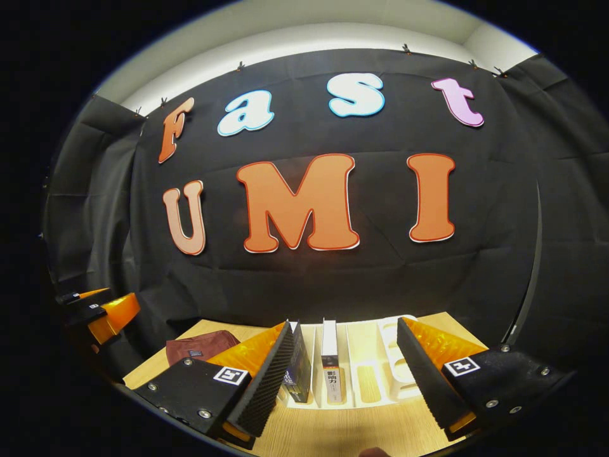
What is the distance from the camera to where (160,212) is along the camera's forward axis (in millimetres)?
644

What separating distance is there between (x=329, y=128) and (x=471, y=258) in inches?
27.18

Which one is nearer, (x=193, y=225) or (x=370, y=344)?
(x=370, y=344)

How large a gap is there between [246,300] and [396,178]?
0.69 metres

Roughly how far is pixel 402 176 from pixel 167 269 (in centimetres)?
92.4

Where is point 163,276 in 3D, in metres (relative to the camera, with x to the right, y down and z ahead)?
(-0.594, 0.214, 0.675)

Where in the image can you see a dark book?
(299, 369)

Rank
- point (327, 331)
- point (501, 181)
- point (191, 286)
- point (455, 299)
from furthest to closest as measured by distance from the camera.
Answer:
point (191, 286), point (455, 299), point (501, 181), point (327, 331)

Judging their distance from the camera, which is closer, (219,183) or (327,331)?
(327,331)

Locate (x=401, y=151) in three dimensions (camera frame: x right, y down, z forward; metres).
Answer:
(0.274, -0.261, 0.507)

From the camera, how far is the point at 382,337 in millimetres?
382

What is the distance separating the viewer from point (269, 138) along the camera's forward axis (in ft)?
1.87

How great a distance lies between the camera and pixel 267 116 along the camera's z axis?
569mm

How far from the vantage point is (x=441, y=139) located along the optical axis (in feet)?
1.57

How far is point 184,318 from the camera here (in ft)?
2.36

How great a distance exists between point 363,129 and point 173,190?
2.293 ft

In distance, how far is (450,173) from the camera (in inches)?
19.21

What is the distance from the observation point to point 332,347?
30.9 centimetres
